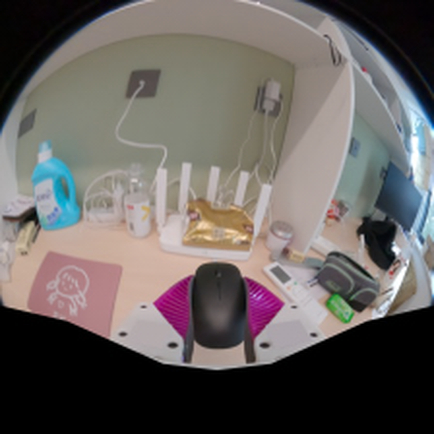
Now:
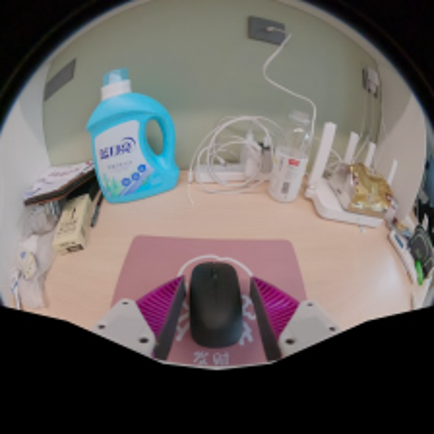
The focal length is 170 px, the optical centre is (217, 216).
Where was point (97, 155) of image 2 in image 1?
[36, 198]
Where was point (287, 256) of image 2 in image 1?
[114, 275]
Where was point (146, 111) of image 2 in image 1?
[56, 173]
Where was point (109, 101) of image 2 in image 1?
[40, 164]
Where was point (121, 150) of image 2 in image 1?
[45, 197]
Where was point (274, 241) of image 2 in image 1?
[111, 264]
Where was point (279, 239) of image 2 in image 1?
[116, 264]
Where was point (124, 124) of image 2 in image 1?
[46, 181]
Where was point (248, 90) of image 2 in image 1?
[122, 147]
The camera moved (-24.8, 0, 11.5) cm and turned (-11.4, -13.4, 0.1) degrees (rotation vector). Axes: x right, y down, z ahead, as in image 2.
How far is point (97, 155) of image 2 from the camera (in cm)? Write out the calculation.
Same point in image 1: (36, 198)
Lens distortion: too large to triangulate
Depth ≈ 24.4 cm
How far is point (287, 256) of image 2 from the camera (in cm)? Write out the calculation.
Same point in image 1: (114, 275)
Lens distortion: too large to triangulate
Depth ≈ 23.9 cm
